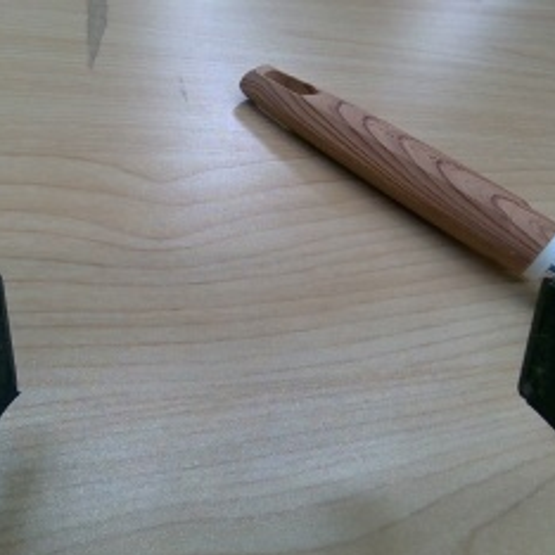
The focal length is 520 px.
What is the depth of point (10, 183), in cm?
15.6
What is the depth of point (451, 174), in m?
0.160
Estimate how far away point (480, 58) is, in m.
0.258
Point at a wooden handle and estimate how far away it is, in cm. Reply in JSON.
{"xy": [485, 217], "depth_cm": 15.3}
